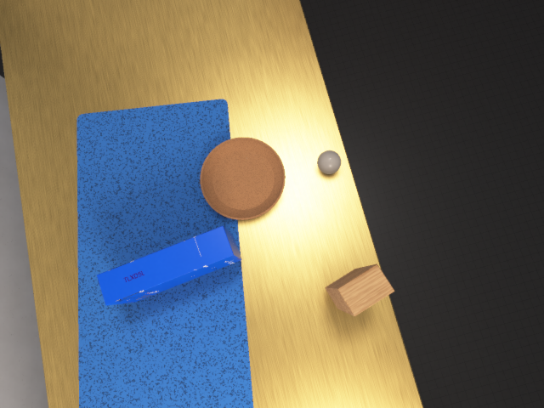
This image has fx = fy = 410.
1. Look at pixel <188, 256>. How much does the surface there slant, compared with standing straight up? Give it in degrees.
90
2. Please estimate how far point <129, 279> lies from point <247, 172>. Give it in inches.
11
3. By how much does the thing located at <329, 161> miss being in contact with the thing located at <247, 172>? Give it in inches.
2
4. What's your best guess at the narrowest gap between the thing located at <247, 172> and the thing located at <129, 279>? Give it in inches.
1
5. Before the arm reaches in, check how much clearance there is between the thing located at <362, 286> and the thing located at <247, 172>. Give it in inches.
6
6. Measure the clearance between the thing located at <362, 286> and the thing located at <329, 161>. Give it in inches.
7
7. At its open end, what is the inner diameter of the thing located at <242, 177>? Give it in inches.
6
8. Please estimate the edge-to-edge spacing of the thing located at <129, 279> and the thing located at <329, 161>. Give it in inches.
8
